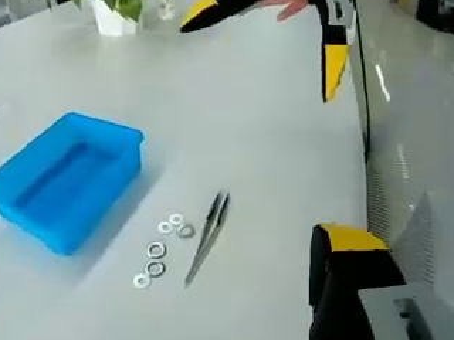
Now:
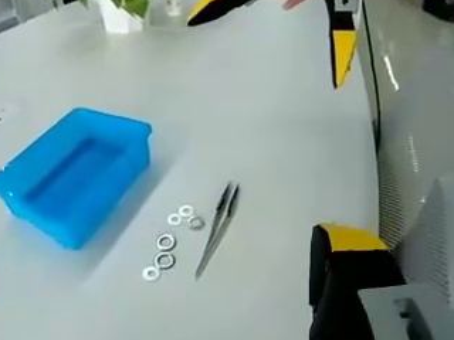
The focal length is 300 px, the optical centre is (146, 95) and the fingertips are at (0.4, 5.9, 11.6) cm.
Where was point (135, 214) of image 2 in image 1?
[126, 221]
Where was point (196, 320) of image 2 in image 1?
[186, 327]
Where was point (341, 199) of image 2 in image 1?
[330, 208]
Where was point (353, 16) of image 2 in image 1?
[347, 30]
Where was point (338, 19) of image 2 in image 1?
[331, 32]
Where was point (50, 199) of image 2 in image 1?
[41, 204]
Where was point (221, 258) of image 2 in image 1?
[212, 265]
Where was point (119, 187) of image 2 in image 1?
[111, 194]
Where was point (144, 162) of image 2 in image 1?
[135, 169]
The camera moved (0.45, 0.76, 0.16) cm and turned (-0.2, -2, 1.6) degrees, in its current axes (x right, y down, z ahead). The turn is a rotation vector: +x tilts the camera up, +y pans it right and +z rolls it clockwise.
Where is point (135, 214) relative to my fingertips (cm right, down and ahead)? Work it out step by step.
In image 1: (126, 221)
Lens distortion: small
Corrected for the turn = (126, 221) rotated by (0.2, 2, -1.6) degrees = (140, 220)
Shift in y = 220 - 214 = 6 px, too small to triangulate
Estimated depth: about 29.9 cm
Right of the camera: about -1.2 cm
Down from the camera: about 12.6 cm
Offset = (right, down, depth) - fingertips = (-1.2, 12.6, 29.9) - (0.4, 5.9, 11.6) = (-1.6, 6.7, 18.3) cm
If I closed now, would that point be between the fingertips? no
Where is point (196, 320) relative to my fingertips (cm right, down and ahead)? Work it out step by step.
In image 1: (186, 327)
Lens distortion: too large to triangulate
Estimated depth: about 18.9 cm
Right of the camera: about 4.0 cm
Down from the camera: about 18.2 cm
Offset = (right, down, depth) - fingertips = (4.0, 18.2, 18.9) - (0.4, 5.9, 11.6) = (3.6, 12.3, 7.3) cm
If I closed now, would that point be between the fingertips? no
